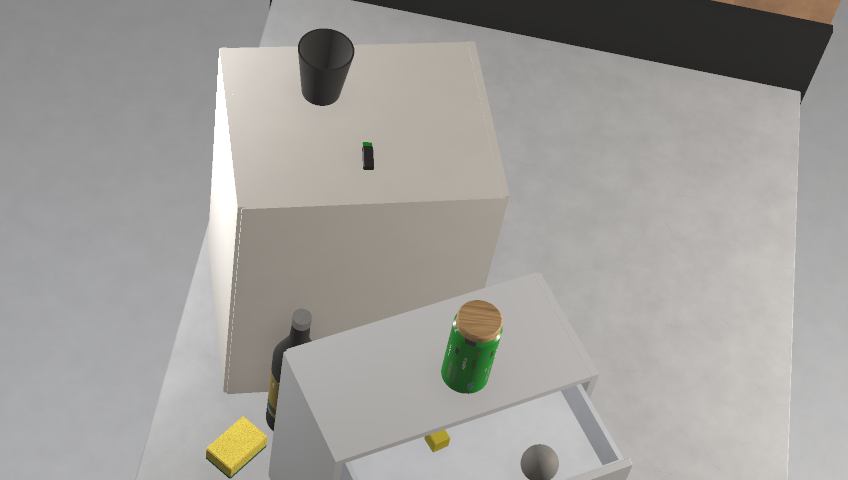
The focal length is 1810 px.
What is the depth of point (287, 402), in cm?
272.6
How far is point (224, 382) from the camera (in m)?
3.020
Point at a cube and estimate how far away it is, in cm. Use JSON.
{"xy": [437, 440], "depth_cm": 268.4}
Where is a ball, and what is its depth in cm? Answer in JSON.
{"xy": [539, 462], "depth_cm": 265.3}
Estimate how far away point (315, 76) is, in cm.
270.8
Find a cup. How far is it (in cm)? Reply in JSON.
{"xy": [324, 65], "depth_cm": 278.8}
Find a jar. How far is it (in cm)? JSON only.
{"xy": [472, 346], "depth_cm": 256.1}
